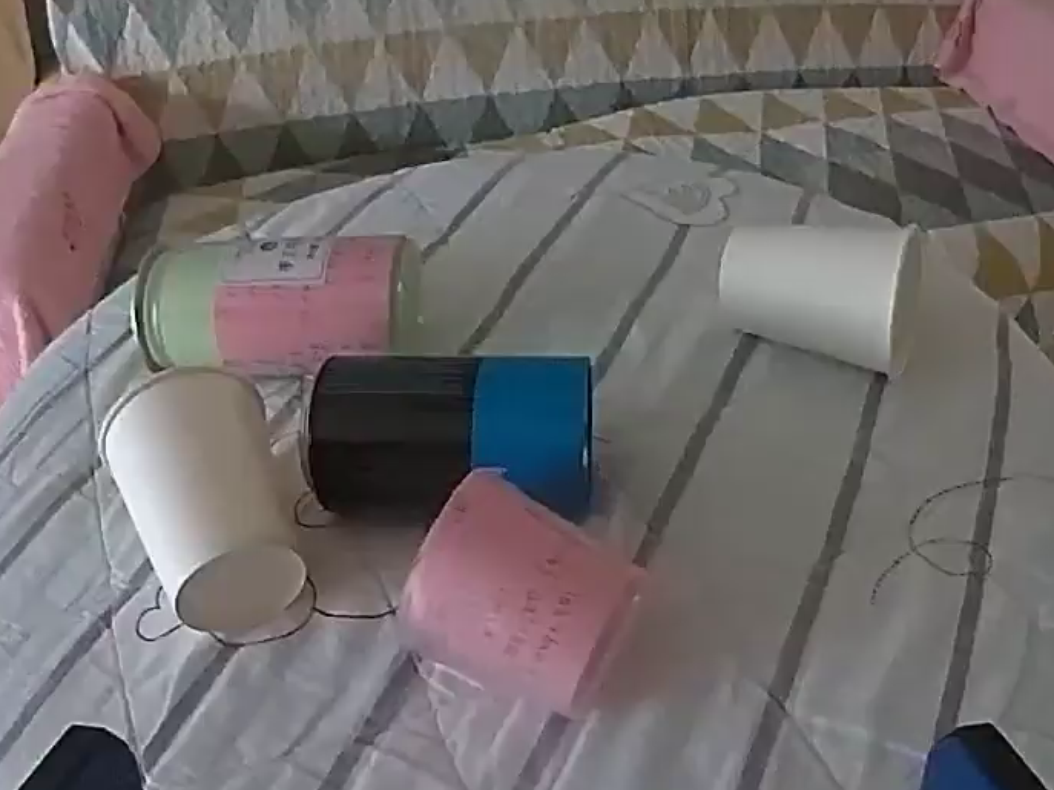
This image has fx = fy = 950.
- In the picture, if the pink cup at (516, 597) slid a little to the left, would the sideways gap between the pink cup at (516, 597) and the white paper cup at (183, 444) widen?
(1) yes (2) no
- (2)
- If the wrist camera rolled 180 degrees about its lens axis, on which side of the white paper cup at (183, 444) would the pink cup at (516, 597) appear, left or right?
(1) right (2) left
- (2)
